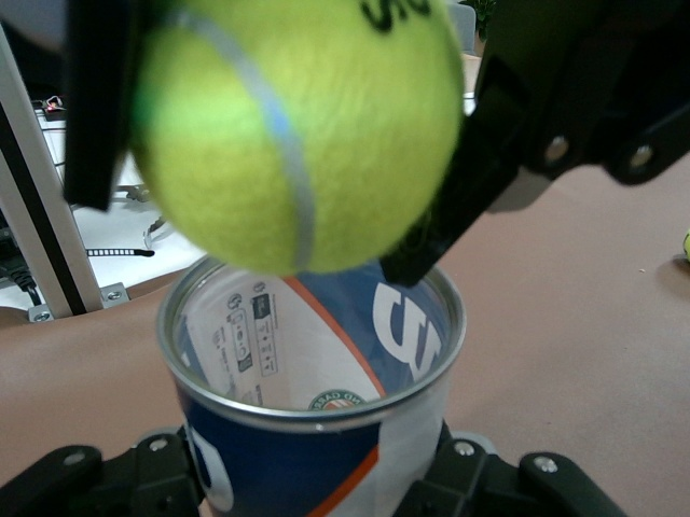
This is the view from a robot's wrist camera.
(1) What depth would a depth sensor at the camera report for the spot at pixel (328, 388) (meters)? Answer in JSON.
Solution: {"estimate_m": 0.170}
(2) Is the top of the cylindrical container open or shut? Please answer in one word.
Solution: Open
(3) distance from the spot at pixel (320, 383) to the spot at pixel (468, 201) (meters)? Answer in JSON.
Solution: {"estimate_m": 0.103}
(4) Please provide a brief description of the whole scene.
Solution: A black gripper holds a yellow-green tennis ball above an open cylindrical container with a blue, white and orange label. The container stands on a brownish surface and is flanked by black mechanical parts near the bottom of the view. A metal frame and some cables are visible in the background on the left.
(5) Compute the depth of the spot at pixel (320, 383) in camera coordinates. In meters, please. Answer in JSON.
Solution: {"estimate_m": 0.170}
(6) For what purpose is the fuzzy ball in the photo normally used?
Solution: It is normally used for playing tennis.
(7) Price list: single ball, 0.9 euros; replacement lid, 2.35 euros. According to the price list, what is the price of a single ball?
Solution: The price of a single ball is 0.9 euros.
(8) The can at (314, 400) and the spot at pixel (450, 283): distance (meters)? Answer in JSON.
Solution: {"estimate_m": 0.081}
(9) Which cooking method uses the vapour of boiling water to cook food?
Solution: Steaming
